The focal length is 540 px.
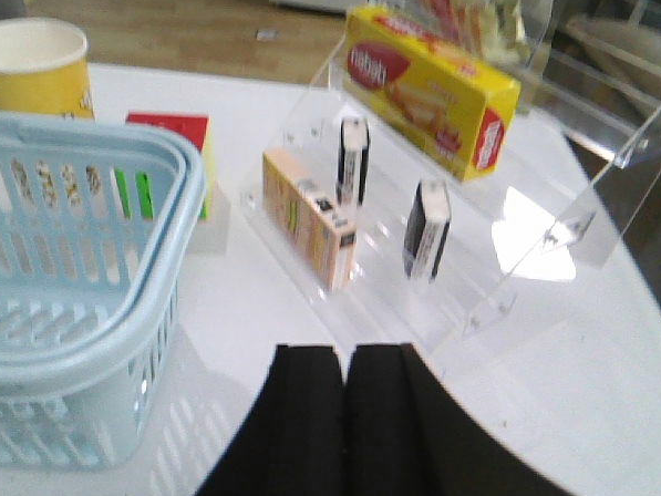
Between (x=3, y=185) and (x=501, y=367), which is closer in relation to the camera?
(x=3, y=185)

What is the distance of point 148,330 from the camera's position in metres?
0.291

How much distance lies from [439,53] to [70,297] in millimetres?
394

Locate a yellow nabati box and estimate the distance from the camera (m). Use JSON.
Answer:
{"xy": [433, 91], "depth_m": 0.455}

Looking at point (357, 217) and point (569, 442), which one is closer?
point (569, 442)

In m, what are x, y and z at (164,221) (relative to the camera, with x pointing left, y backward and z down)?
(0.104, -0.342, -0.016)

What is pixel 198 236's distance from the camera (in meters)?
0.600

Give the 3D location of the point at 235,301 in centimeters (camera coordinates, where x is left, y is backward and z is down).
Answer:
(9.4, -53.8, 5.3)

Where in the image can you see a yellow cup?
(34, 64)

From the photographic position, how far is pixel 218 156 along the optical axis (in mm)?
713

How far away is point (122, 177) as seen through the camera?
440 mm

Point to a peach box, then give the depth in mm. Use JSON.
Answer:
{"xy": [309, 218], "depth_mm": 532}

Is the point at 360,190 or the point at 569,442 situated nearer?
the point at 569,442

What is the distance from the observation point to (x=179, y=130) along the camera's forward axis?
1.938 feet

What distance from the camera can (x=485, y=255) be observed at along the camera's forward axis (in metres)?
0.624

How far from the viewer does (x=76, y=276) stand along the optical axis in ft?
1.634

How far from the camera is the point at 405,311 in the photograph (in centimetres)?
54.9

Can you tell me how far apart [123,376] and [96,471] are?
12.7 cm

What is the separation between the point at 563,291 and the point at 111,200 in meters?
0.461

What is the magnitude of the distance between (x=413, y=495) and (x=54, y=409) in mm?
293
